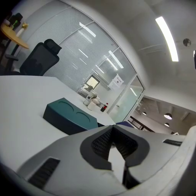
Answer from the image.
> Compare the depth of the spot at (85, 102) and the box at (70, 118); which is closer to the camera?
box at (70, 118)
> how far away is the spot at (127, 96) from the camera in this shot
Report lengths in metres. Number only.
1.90
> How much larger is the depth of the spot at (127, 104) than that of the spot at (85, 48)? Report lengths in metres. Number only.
0.91
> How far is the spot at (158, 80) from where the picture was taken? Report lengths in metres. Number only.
1.78
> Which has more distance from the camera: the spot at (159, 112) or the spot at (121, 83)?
spot at (159, 112)
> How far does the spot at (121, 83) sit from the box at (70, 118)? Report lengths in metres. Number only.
1.74
